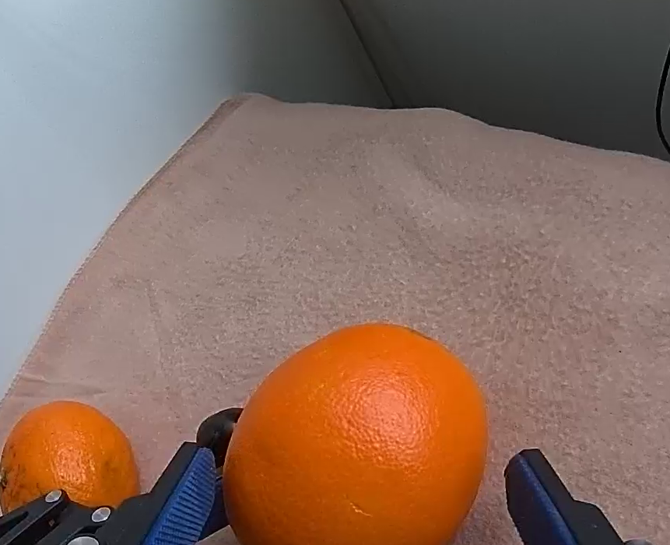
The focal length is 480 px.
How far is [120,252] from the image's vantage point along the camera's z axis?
11.11 inches

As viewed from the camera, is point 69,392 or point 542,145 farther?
point 69,392

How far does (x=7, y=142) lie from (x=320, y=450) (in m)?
0.26

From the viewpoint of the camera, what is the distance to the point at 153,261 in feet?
0.86

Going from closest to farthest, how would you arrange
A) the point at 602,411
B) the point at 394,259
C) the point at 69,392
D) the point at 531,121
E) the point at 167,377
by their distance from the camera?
the point at 602,411
the point at 394,259
the point at 167,377
the point at 69,392
the point at 531,121

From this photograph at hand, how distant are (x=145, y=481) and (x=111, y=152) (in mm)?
205

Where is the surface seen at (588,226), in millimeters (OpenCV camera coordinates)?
(90, -19, 154)

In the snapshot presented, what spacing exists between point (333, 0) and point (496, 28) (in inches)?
5.88

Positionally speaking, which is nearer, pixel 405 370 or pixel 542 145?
pixel 405 370

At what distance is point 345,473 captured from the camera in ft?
0.31

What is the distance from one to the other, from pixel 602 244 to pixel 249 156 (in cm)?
19.9

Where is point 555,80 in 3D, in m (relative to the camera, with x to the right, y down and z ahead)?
(0.156, -0.144, 0.303)

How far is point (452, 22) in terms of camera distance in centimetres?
32.3

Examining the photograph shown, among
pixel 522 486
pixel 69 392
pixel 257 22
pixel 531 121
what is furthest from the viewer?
pixel 531 121

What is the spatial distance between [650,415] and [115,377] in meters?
0.24

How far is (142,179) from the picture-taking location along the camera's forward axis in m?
0.30

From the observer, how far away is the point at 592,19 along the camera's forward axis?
239 millimetres

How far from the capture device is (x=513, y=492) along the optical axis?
3.88 inches

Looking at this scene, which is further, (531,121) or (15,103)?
(531,121)

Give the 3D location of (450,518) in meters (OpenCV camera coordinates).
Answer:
(0.027, 0.057, 0.099)

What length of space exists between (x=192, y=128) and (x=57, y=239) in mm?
120

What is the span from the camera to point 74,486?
14.8 centimetres

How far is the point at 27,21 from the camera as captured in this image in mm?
209
